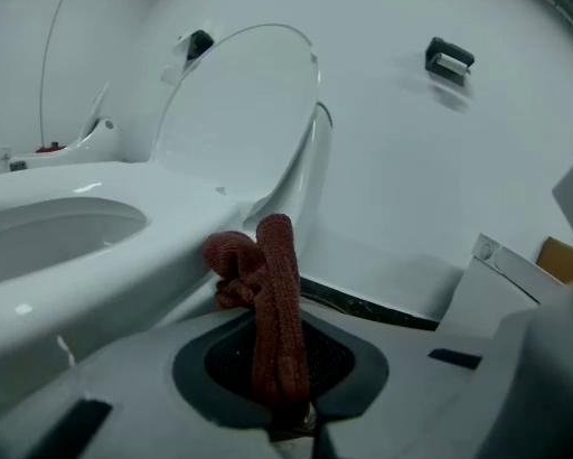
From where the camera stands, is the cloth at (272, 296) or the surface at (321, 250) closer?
cloth at (272, 296)
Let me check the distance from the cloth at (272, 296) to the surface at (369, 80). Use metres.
0.747
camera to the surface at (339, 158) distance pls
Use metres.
0.559
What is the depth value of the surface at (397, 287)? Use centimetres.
61.3
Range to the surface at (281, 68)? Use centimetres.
23.3
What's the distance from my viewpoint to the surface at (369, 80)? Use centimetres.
45.2
